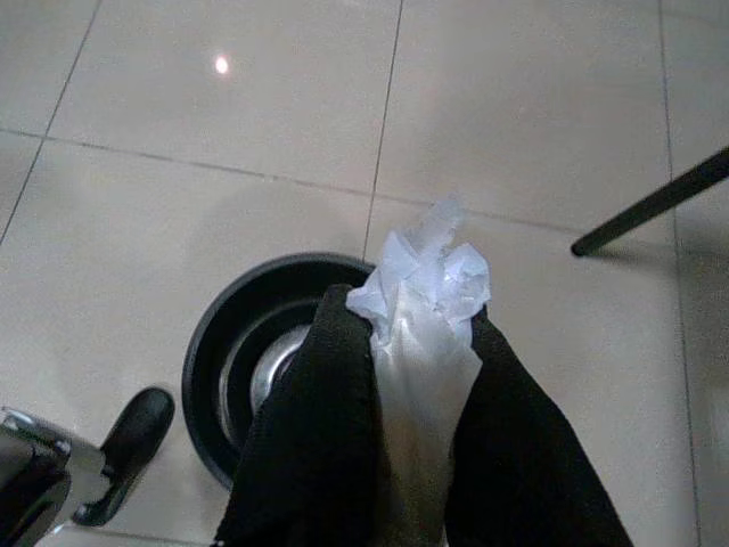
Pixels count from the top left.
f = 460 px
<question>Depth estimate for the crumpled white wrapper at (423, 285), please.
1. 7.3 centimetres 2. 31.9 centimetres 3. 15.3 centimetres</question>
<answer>1.</answer>
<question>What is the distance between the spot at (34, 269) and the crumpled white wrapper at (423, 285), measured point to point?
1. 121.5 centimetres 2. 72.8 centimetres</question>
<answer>2.</answer>
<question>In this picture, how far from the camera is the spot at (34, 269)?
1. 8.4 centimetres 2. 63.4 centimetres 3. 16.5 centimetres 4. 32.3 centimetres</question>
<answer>2.</answer>
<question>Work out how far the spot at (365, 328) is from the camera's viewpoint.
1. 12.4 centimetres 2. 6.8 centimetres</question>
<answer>2.</answer>
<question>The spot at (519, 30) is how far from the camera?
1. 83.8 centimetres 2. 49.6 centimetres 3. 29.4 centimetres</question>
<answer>1.</answer>
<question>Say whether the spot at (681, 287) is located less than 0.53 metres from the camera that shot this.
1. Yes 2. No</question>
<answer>2.</answer>
